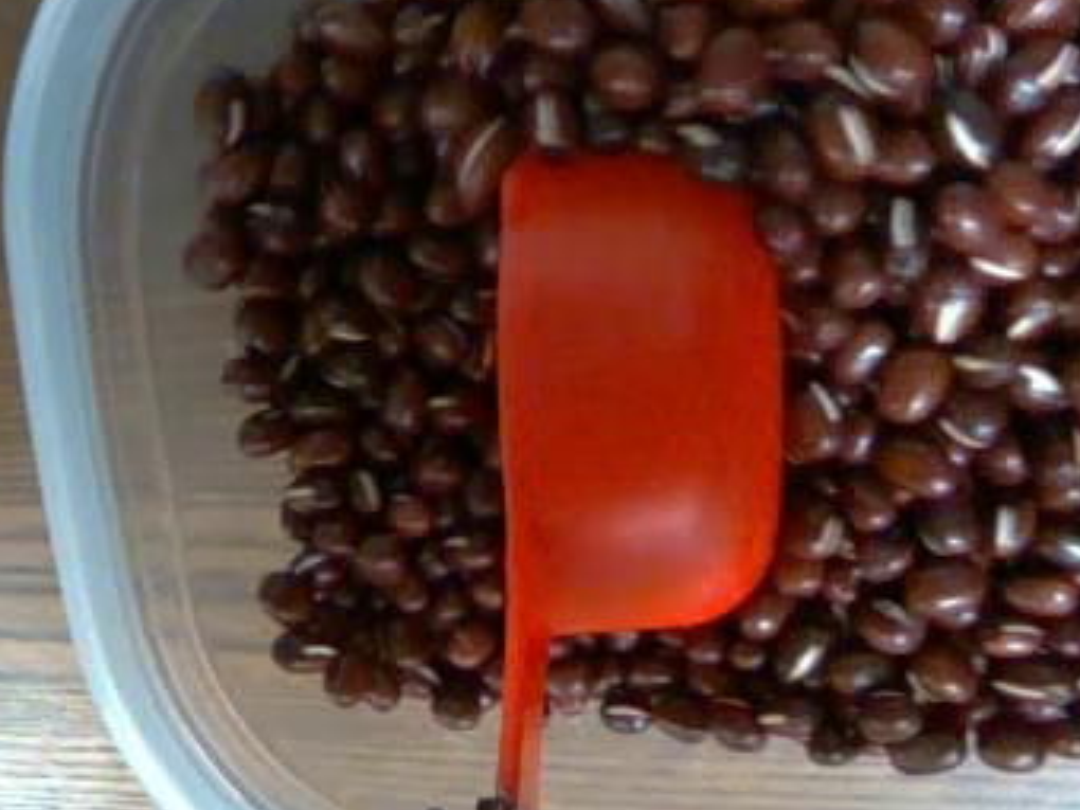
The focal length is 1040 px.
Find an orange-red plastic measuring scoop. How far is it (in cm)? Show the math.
Position in the image: (636, 325)
Opposite edges: (507, 488), (777, 486)
Span in the image = √((777 - 507)² + (488 - 486)²) = 270 px
Physical span ≈ 2.8 cm
Distance = focal length × physical span / span in the image = 1040 × 2.8 / 270 = 10.8 cm
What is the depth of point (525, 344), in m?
0.10
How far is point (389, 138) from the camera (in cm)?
11.4
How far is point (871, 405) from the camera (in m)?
0.11
